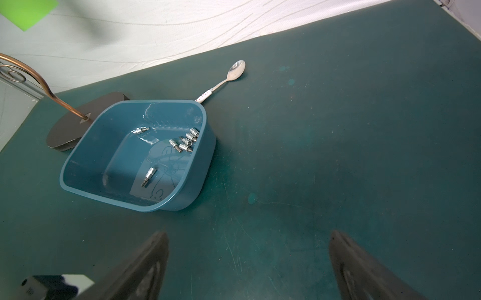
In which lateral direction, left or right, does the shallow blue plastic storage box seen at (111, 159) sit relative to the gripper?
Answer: Should be left.
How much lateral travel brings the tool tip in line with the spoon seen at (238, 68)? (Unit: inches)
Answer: For the spoon seen at (238, 68): 0.6 inches left.
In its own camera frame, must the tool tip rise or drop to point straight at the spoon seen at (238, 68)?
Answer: Camera frame says up.
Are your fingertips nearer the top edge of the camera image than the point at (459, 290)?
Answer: Yes.
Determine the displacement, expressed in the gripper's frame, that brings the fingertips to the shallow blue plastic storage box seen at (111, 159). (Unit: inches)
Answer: Go 10.6 inches left, 3.3 inches down and 9.0 inches forward.
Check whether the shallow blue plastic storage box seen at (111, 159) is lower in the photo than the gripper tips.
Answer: No.
